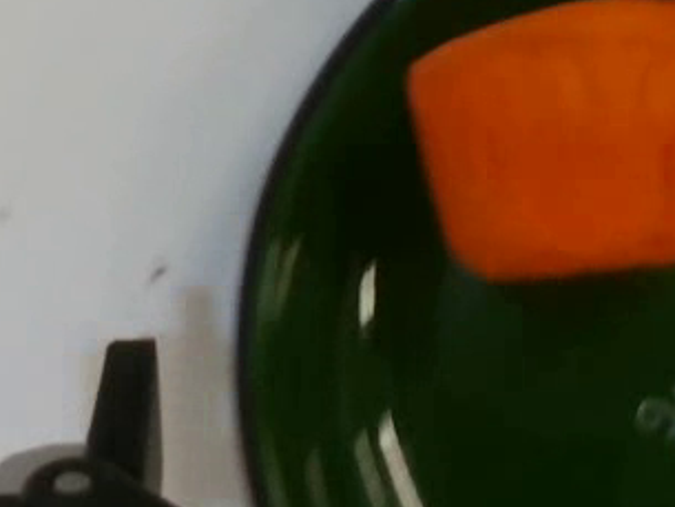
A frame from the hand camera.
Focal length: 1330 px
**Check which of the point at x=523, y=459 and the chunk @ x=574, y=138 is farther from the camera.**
The point at x=523, y=459.

